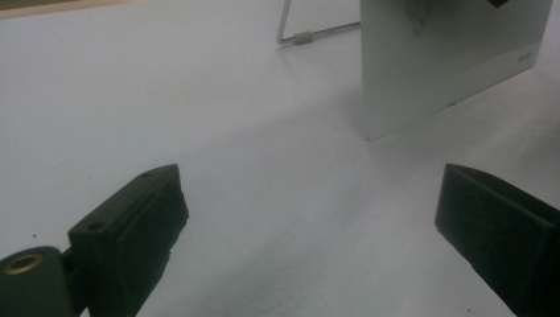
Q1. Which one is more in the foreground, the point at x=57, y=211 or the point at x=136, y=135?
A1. the point at x=57, y=211

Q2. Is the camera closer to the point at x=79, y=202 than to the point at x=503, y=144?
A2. yes

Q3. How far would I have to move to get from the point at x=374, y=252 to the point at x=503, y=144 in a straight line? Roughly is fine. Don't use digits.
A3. fourteen centimetres

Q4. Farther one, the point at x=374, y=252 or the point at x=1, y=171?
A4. the point at x=1, y=171

